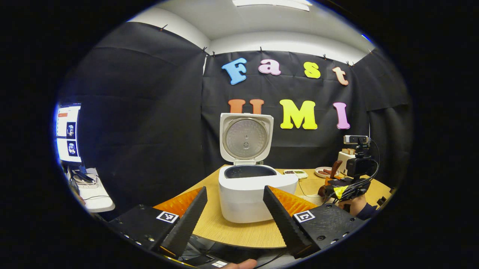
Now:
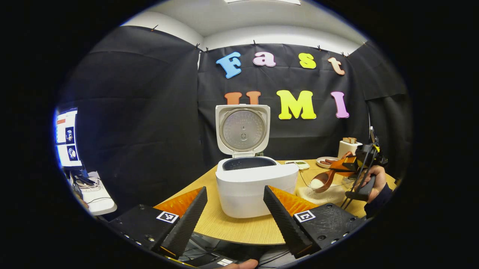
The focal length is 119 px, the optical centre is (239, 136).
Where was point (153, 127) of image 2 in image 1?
[156, 129]
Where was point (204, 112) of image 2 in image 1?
[207, 117]
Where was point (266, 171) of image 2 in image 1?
[266, 180]
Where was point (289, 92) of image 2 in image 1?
[292, 101]
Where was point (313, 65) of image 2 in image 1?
[318, 75]
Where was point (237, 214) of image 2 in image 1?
[236, 219]
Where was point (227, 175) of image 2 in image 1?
[228, 182]
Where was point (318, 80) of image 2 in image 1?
[321, 90]
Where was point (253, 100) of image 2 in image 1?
[256, 108]
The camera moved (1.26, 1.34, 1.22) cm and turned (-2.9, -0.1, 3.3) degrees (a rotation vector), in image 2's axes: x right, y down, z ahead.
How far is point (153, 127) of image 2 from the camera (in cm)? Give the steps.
Same point in image 1: (156, 129)
Lens distortion: too large to triangulate
Depth by eye ≈ 66.2 cm
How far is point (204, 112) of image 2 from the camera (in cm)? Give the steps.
Same point in image 1: (207, 117)
Lens distortion: too large to triangulate
Depth by eye ≈ 97.3 cm
